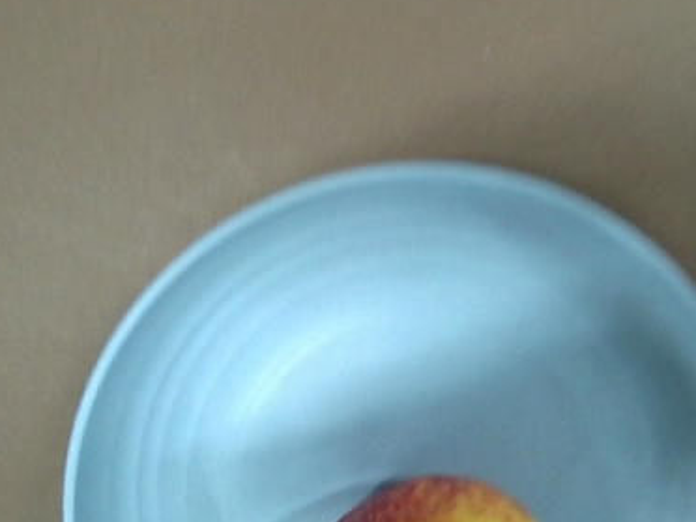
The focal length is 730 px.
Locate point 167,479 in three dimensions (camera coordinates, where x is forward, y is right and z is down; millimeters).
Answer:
(219, -54, 66)

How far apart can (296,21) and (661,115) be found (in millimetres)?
112

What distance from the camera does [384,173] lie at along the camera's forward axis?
0.195 m

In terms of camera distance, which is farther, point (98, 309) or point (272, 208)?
point (98, 309)

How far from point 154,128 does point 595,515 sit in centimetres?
17.8

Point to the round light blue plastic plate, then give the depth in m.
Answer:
(390, 317), 0.218 m

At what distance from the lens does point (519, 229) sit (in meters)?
0.205

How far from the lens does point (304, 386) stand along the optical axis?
22.1 cm

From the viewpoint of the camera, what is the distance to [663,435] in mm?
210

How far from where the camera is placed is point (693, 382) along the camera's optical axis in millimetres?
201

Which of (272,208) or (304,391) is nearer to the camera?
(272,208)

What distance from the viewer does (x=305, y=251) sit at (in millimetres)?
210

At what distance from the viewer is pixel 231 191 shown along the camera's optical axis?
0.222 m

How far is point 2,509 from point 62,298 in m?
0.069

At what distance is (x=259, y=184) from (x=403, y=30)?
0.061m

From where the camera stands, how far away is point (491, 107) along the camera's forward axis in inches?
8.53

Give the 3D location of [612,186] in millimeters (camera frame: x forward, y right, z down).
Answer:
(216, 81, -23)
